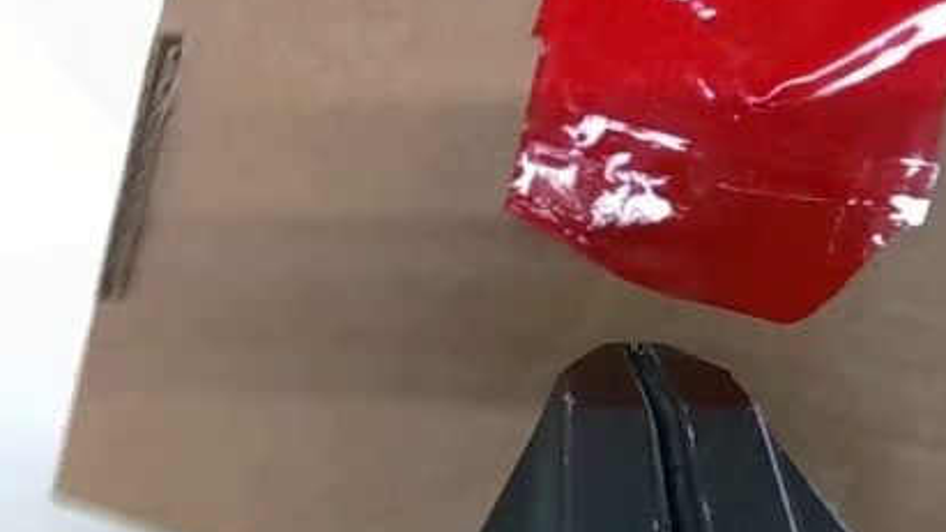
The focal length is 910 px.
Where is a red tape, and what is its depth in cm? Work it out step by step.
Location: (744, 130)
Opposite edges: (535, 65), (937, 153)
Apparent size = √((937 - 535)² + (153 - 65)²) = 412 px
True size ≈ 4.3 cm
Depth = focal length · true size / apparent size = 910 · 4.3 / 412 = 9.5 cm
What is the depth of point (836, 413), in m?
0.097
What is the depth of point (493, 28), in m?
0.098
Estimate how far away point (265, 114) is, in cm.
10.6
